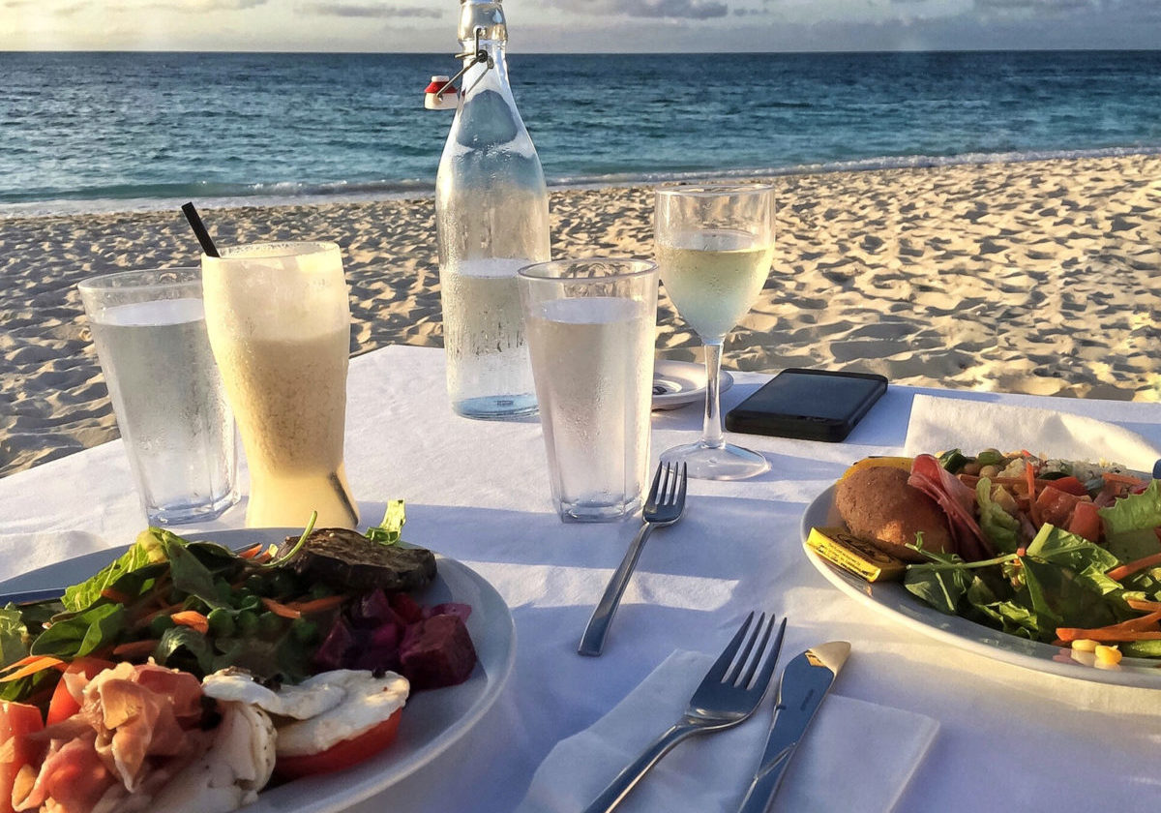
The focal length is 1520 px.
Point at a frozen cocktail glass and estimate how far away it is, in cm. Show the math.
Location: (285, 376)
Edges: (267, 243), (304, 522)
Size in the image = √((304 - 267)² + (522 - 243)²) = 281 px
Physical size ≈ 15.2 cm
Depth = focal length × physical size / size in the image = 1520 × 15.2 / 281 = 82.2 cm
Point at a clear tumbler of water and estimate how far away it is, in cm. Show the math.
Location: (593, 377)
Edges: (586, 259), (600, 519)
Size in the image = √((600 - 586)² + (519 - 259)²) = 260 px
Physical size ≈ 14.5 cm
Depth = focal length × physical size / size in the image = 1520 × 14.5 / 260 = 84.8 cm
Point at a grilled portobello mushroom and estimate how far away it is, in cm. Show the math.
Location: (359, 562)
Edges: (279, 551), (434, 573)
Size in the image = √((434 - 279)² + (573 - 551)²) = 157 px
Physical size ≈ 7.2 cm
Depth = focal length × physical size / size in the image = 1520 × 7.2 / 157 = 69.7 cm
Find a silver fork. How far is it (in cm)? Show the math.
Location: (651, 517)
Edges: (581, 654), (681, 464)
Size in the image = √((681 - 581)² + (654 - 464)²) = 215 px
Physical size ≈ 11.9 cm
Depth = focal length × physical size / size in the image = 1520 × 11.9 / 215 = 84.1 cm
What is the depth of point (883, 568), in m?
0.72
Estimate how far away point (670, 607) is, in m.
0.76
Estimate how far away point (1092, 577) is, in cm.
69.3
